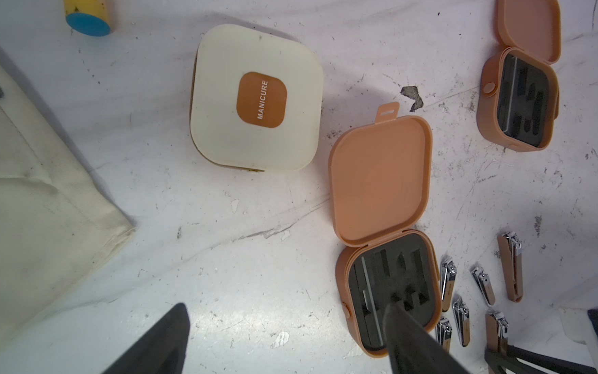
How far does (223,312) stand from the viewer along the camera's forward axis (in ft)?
0.676

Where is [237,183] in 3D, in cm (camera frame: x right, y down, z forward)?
(-5.7, -0.3, 21.0)

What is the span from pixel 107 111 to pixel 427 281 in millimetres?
342

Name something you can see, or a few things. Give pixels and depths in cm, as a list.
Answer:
- closed cream case [256, 98]: 18.8 cm
- open brown case [380, 184]: 22.5 cm
- cream cloth [21, 198]: 15.9 cm

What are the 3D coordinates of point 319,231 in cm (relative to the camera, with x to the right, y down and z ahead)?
(2.0, 4.2, 23.4)

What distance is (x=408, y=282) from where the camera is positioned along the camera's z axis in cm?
25.1

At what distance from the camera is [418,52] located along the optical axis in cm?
27.1

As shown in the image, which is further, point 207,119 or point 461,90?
point 461,90

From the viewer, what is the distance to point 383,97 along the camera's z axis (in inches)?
10.13

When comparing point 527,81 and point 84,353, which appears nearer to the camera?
point 84,353

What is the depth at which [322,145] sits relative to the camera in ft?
0.774

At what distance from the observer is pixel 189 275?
0.198m

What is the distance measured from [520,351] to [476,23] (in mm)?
378

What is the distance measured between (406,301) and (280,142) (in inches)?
8.10

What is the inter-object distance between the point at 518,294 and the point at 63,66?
0.530 metres

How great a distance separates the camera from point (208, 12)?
7.99 inches

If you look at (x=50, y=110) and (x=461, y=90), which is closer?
(x=50, y=110)

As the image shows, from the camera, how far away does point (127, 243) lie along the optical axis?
183mm
